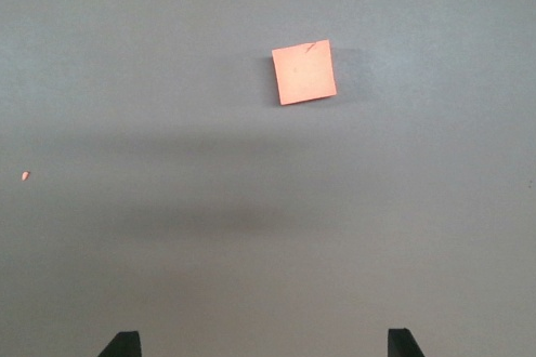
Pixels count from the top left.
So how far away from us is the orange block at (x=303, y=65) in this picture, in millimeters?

Depth: 456 mm.

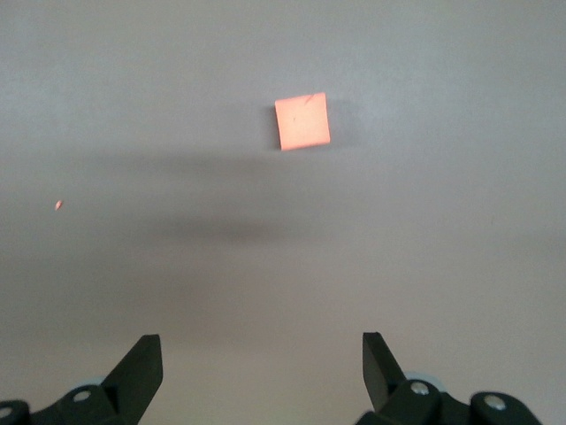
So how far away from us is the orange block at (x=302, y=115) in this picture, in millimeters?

Depth: 426 mm.

